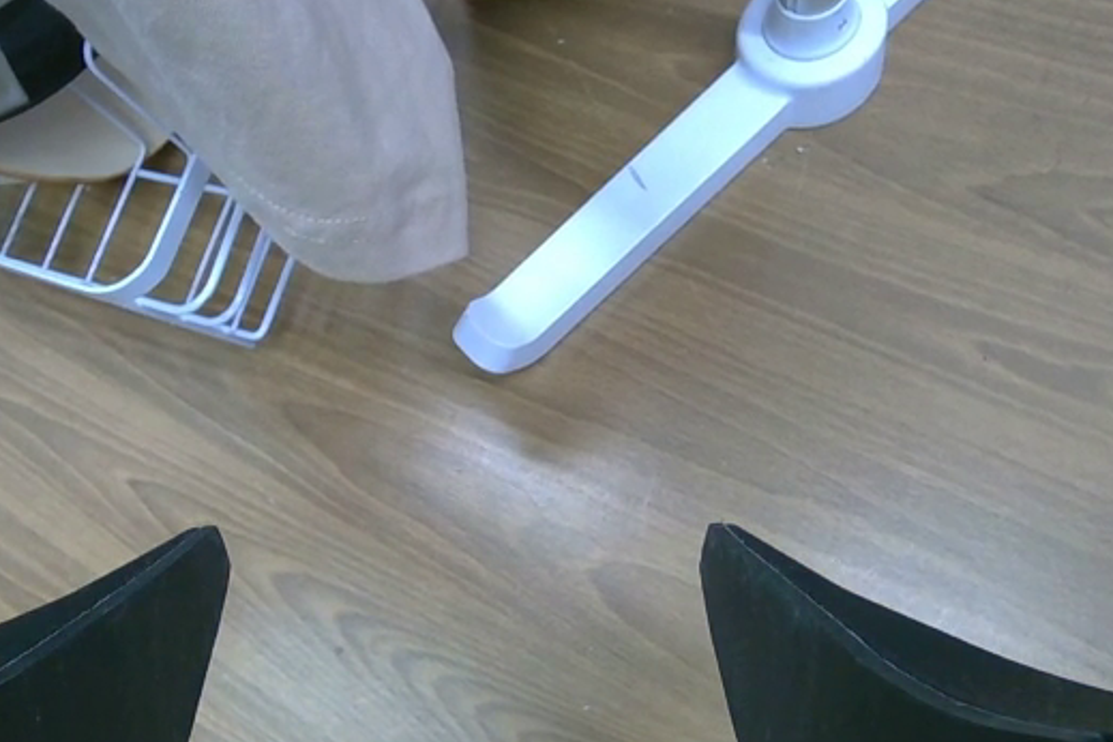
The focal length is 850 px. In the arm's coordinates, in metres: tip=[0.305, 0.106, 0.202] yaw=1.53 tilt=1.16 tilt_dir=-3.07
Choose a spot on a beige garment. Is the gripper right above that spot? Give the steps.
Beige garment: at (279, 39)
Going straight down, the gripper lands at: (604, 612)
Gap right in the image ≈ -0.034 m
Gap up in the image ≈ 0.105 m
Image right, in the arm's axes = (cos(yaw), sin(yaw)) = (cos(1.53), sin(1.53)) = (0.041, 0.999)
Image up, in the arm's axes = (-sin(yaw), cos(yaw)) = (-0.999, 0.041)
Move = gap right × image right + gap up × image up = -0.034 × (0.041, 0.999) + 0.105 × (-0.999, 0.041) = (-0.106, -0.030) m
Goal = tip + move = (0.305, 0.106) + (-0.106, -0.030) = (0.199, 0.076) m
Distance to move = √((-0.106)² + (-0.030)²) = 0.110 m
Lined up (within 0.02 m)? 0.110 ≥ 0.02, so no
